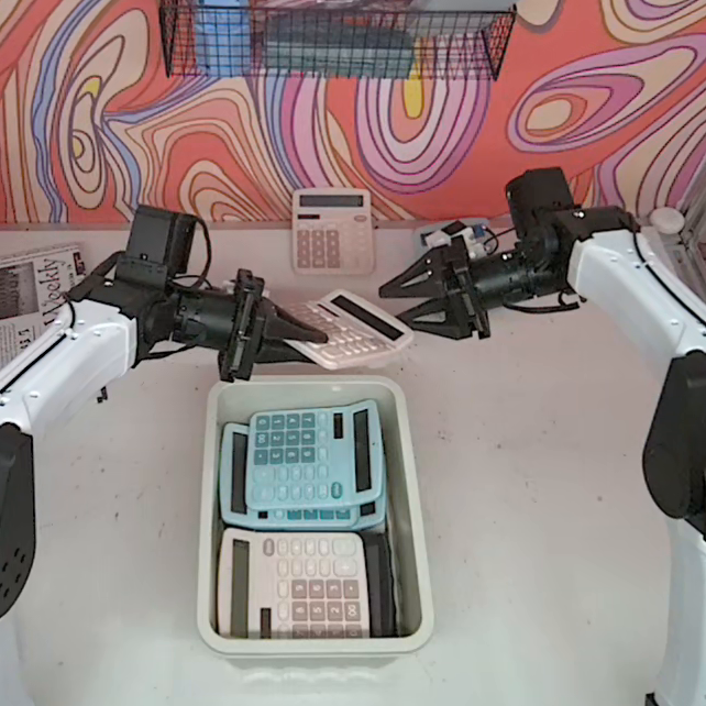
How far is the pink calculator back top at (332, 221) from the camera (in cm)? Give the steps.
Edges: (290, 221), (373, 221)
Real size ≈ 12.4 cm
Apparent size = 373 - 290 = 83 px
Focal length ≈ 810 px
Depth = focal length · real size / apparent size = 810 · 12.4 / 83 = 121.0 cm
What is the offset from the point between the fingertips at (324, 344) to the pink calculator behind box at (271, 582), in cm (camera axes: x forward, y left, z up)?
-1.5, 5.4, -23.4
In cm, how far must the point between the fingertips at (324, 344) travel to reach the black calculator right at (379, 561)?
22.5
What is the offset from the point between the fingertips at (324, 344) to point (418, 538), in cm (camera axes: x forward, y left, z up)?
-4.6, -8.6, -18.2
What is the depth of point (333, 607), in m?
0.784
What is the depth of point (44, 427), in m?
0.554
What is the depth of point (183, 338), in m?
0.771
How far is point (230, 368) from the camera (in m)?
0.773
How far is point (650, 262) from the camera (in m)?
0.683
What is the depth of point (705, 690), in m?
0.632
